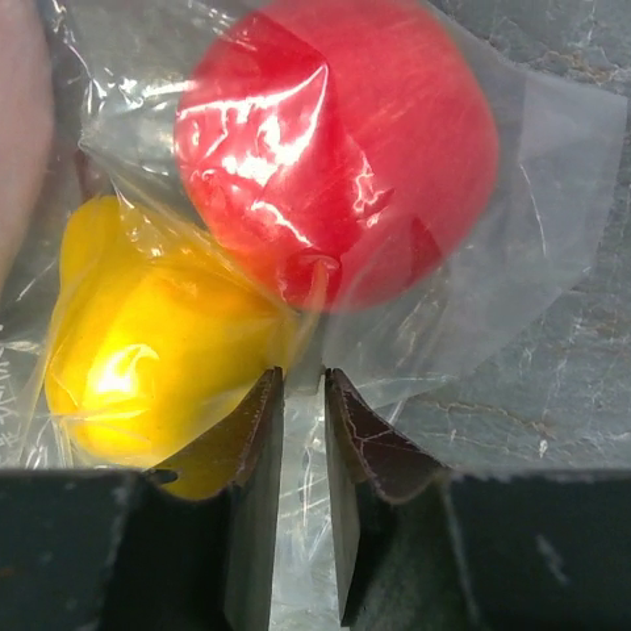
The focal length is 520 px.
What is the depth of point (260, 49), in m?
0.13
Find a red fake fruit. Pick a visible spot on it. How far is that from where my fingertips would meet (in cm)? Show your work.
Where the fingertips would meet: pixel (302, 375), depth ≈ 14.9 cm
Red fake fruit: pixel (337, 137), depth ≈ 12.4 cm
Ahead = object depth - fingertip depth = 12.4 - 14.9 = -2.5 cm
Right of the fingertips ≈ 0.9 cm
Down from the fingertips ≈ -6.0 cm
Straight-line distance = √(ahead² + right² + down²) = √((-2.5)² + 0.9² + (-6.0)²) = 6.6 cm
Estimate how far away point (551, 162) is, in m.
0.17
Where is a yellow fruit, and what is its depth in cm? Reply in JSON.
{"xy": [164, 335], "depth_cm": 14.6}
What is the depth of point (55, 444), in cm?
20.6
